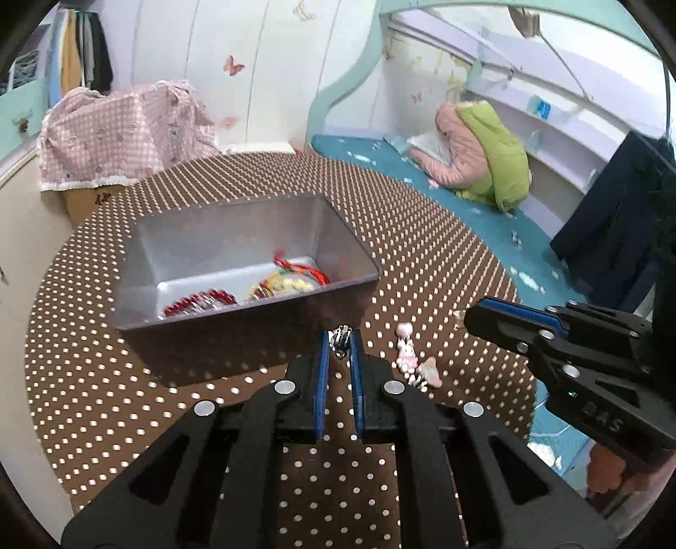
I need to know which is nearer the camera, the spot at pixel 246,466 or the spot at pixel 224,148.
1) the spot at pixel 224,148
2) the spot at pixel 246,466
2
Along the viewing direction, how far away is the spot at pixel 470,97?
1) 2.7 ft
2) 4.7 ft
2
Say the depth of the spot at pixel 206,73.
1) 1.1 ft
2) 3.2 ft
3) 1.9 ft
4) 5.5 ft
2
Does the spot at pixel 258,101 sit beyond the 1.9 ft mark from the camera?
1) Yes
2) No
1
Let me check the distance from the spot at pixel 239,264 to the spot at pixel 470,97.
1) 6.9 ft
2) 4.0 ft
1
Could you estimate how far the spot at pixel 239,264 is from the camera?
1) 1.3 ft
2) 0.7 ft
2
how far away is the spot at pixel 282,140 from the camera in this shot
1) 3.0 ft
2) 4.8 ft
2
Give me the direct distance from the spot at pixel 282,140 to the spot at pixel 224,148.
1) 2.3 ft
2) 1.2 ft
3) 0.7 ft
2
